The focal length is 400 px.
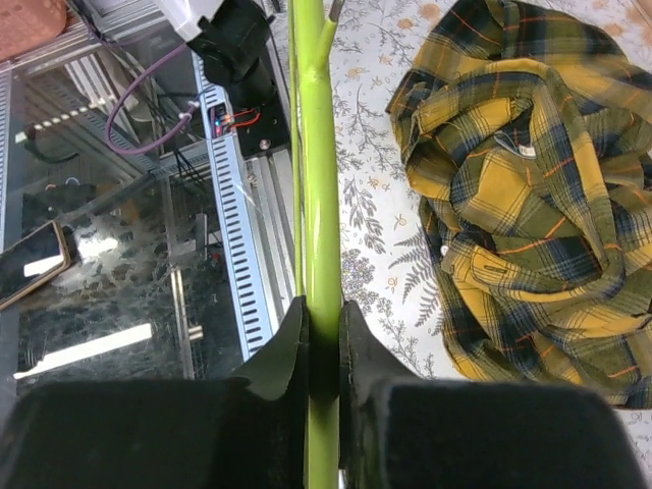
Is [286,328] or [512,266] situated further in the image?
[512,266]

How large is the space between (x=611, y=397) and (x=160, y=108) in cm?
67.5

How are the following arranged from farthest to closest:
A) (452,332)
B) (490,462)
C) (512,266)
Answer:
(452,332) > (512,266) > (490,462)

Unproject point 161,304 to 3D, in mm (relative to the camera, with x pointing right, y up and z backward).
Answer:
(-211, -69, -500)

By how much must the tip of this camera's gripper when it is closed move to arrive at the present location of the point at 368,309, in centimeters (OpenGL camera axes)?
(4.4, -4.9, -30.1)

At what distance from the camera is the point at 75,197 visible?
0.585 m

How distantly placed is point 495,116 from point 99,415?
420 mm

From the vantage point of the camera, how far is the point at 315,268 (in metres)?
0.127

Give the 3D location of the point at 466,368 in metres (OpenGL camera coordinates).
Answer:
(0.138, -0.121, -0.402)

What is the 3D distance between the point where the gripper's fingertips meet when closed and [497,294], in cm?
22.1

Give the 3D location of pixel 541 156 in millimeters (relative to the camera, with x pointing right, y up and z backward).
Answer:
(178, 78, -332)

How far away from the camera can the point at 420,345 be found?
0.427 m

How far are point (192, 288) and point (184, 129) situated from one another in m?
0.245

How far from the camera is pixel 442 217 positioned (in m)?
0.411

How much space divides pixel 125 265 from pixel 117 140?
21.2 cm

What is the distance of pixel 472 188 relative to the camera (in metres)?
0.365

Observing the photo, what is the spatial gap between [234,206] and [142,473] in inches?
20.18

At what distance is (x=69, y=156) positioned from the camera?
0.615 m

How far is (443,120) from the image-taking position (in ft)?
1.273

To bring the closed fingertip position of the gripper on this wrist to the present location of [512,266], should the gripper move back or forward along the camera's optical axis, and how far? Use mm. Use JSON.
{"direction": "forward", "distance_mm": 176}

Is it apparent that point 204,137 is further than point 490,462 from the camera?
Yes

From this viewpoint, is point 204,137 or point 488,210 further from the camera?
point 204,137

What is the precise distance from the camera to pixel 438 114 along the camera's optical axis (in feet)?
1.250

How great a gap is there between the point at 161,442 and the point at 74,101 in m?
0.792

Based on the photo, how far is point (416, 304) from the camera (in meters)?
0.442

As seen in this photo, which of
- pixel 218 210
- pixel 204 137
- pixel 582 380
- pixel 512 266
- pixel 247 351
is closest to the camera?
pixel 512 266

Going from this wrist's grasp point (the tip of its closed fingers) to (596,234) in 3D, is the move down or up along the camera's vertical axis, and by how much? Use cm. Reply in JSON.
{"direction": "up", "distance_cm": 2.9}
